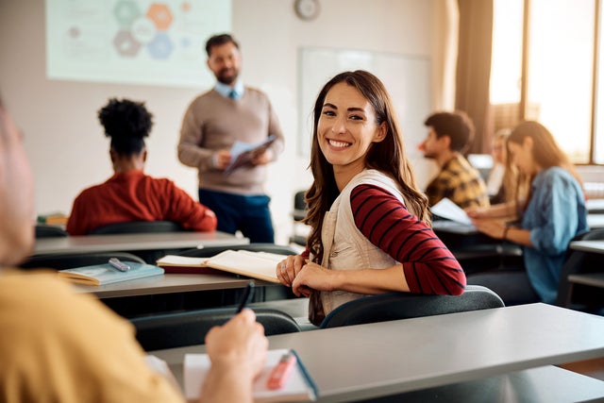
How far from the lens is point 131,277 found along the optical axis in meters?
1.85

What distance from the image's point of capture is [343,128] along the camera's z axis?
178 cm

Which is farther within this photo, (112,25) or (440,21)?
(440,21)

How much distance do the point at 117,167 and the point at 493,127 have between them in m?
5.43

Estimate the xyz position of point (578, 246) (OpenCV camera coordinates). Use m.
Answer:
(1.24, 0.20, 2.69)

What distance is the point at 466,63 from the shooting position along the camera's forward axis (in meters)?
7.44

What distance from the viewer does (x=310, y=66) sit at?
684 centimetres

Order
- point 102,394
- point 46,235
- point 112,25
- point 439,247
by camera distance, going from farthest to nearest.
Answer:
point 112,25, point 46,235, point 439,247, point 102,394

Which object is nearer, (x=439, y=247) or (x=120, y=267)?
(x=439, y=247)

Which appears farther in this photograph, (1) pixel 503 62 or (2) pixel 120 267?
(1) pixel 503 62

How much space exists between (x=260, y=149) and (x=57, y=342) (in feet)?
10.1

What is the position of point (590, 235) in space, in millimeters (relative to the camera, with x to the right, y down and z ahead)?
(1337, 158, 2781)

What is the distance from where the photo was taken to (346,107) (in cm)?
179

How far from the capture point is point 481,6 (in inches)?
287

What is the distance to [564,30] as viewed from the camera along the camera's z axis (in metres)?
6.72

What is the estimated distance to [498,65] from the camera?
24.0 ft

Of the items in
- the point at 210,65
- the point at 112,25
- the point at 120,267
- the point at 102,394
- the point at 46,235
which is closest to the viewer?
the point at 102,394

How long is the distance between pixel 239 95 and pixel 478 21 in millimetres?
4539

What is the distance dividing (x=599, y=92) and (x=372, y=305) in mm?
6156

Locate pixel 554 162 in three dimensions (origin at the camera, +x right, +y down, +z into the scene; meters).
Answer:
(1.33, -0.20, 3.16)

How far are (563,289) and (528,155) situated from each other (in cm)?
79

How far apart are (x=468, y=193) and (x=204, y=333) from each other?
2905 mm

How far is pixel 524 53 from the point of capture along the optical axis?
22.9 ft
